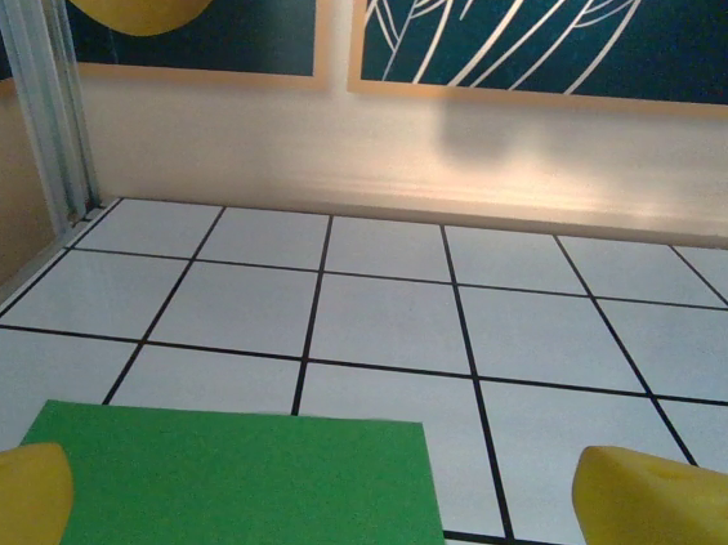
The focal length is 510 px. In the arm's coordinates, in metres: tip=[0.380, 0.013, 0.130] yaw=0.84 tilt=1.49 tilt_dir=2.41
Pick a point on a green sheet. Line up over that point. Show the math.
Green sheet: pixel (193, 500)
Spot straight below the gripper: below the image
Gap right in the image ≈ -0.049 m
Gap up in the image ≈ 0.078 m
Image right, in the arm's axes = (cos(yaw), sin(yaw)) = (cos(0.84), sin(0.84)) = (0.667, 0.745)
Image up, in the arm's axes = (-sin(yaw), cos(yaw)) = (-0.745, 0.667)
Move = gap right * image right + gap up * image up = -0.049 * (0.667, 0.745) + 0.078 * (-0.745, 0.667) = (-0.091, 0.016) m
New position = tip + move = (0.380, 0.013) + (-0.091, 0.016) = (0.289, 0.029) m
Distance to move = sqrt((-0.091)^2 + 0.016^2) = 0.092 m
Lined up to begin with (within 0.02 m)? 0.092 >= 0.02, so no
